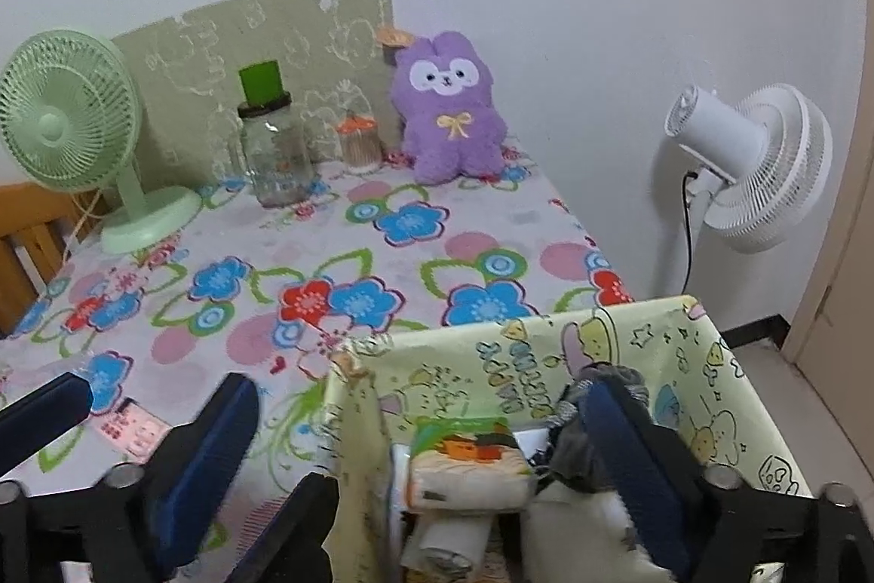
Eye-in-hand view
Viewing this image upside down (turned, not mirrored), which side of the white fan at (766,151) is the purple plush rabbit on, left or right? Right.
If a zoomed-in crop is centered on the green lid and I want it on the mint green desk fan at (67,107) instead, which way do I slide the crop, left or right? Left.
If someone who confuses left with right were asked to point at the object on the right here, which would they point at, the purple plush rabbit or the green lid? The green lid.
